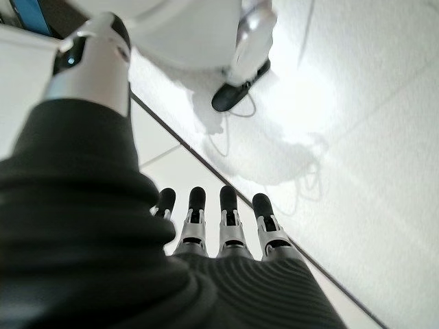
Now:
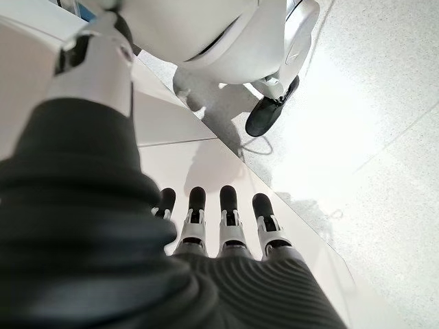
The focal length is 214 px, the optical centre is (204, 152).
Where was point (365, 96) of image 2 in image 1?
[311, 99]
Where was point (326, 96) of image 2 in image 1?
[278, 98]
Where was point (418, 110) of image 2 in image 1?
[355, 110]
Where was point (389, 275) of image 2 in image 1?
[328, 248]
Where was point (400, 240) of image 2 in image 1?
[337, 220]
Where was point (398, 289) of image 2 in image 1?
[335, 259]
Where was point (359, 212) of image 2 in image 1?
[305, 199]
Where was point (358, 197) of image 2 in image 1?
[304, 186]
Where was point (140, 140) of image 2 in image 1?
hidden
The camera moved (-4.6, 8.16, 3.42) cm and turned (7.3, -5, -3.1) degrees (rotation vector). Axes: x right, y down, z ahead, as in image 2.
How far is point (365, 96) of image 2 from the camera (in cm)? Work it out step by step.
In image 1: (311, 99)
Lens distortion: too large to triangulate
Depth ~ 52.6 cm
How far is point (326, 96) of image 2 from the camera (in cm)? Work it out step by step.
In image 1: (278, 98)
Lens distortion: small
With the camera's turn undone = (278, 98) rotated by (-7.3, 5, 3.1) degrees = (300, 129)
Disparity in y = 129 - 96 = 33 px
Pixels from centre = 129 - 152 = -23 px
Depth = (focal length * move down - pixels from centre * move ahead) / disparity = (214 * 8.16 - (-23) * 3.42) / 33 = (1746.24 - (-78.66)) / 33 = 1824.9 / 33 = 55.3 cm
